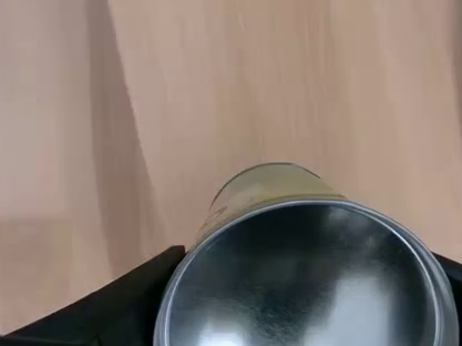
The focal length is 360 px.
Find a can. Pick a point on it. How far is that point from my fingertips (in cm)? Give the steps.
Where the fingertips would meet: at (299, 259), depth ≈ 10.9 cm
Can: at (307, 309), depth ≈ 8.5 cm
Ahead = object depth - fingertip depth = 8.5 - 10.9 = -2.4 cm
Right of the fingertips ≈ 0.0 cm
Down from the fingertips ≈ 0.8 cm
Total distance = √(ahead² + right² + down²) = √((-2.4)² + 0.0² + 0.8²) = 2.5 cm
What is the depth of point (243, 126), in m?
0.211
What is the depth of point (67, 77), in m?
0.236
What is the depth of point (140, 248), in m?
0.251
